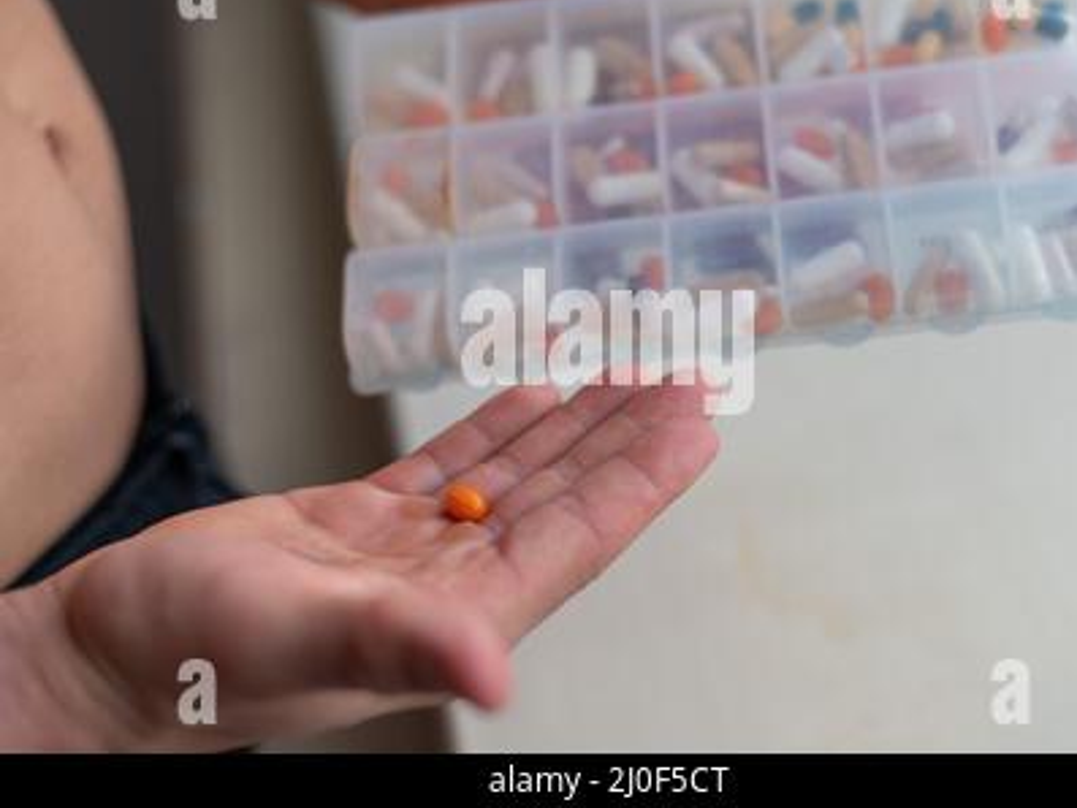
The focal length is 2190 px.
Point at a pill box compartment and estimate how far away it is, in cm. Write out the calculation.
Location: (397, 318)
Edge pixels: (389, 389), (400, 248)
Apparent size = sqrt((400 - 389)^2 + (389 - 248)^2) = 141 px
Actual size ≈ 3.7 cm
Distance from the camera = focal length * actual size / apparent size = 2190 * 3.7 / 141 = 57.5 cm
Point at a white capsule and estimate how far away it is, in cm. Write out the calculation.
Location: (1029, 269)
Edge pixels: (1024, 226), (1034, 305)
Apparent size = sqrt((1034 - 1024)^2 + (305 - 226)^2) = 80 px
Actual size ≈ 2.0 cm
Distance from the camera = focal length * actual size / apparent size = 2190 * 2.0 / 80 = 54.8 cm
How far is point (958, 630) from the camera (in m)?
0.585
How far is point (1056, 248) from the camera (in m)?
0.544
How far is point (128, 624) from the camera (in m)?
0.417
